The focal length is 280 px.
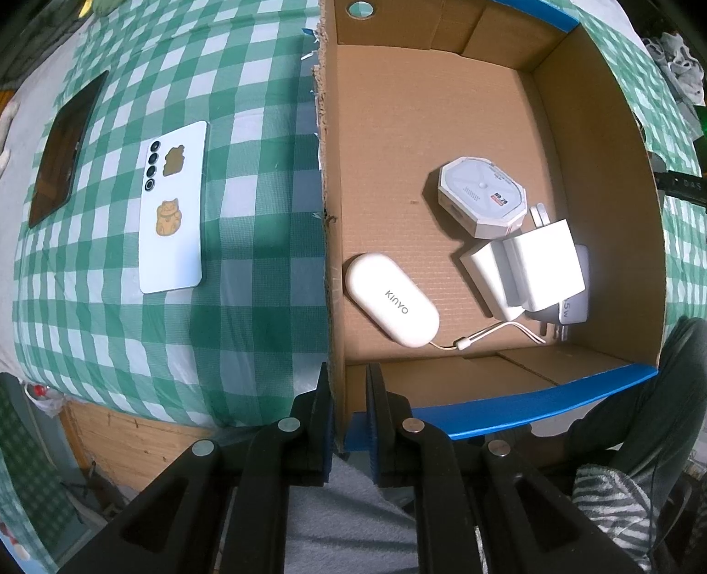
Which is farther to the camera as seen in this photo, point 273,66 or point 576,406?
point 273,66

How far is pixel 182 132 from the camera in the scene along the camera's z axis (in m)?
0.21

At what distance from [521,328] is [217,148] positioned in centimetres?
30.3

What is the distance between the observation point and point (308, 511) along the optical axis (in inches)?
6.36

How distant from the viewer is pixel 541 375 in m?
0.14

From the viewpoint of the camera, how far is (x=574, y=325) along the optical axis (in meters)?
0.20

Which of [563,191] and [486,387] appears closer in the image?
[486,387]

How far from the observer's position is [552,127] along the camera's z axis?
0.20 meters

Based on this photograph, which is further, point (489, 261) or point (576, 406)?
point (489, 261)

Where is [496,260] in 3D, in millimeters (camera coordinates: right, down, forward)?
(100, -19, 179)

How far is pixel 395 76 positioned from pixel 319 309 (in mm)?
218

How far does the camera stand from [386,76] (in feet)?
0.67

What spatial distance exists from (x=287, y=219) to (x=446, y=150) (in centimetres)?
14.1

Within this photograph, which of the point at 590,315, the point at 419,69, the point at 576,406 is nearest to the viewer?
the point at 576,406

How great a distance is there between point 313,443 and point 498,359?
169mm

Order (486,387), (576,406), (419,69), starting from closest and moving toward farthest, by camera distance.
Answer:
(576,406)
(486,387)
(419,69)

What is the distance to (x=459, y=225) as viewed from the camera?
0.21 m

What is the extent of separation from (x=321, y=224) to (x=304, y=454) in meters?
0.17

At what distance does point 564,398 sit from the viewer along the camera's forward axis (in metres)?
0.11

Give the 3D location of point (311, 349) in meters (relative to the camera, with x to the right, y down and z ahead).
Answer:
(-0.031, 0.047, 0.205)

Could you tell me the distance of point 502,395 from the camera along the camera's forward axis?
12.7cm

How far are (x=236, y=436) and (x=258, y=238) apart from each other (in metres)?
0.17

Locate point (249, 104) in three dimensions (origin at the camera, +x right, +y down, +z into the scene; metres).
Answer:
(-0.093, -0.166, 0.205)
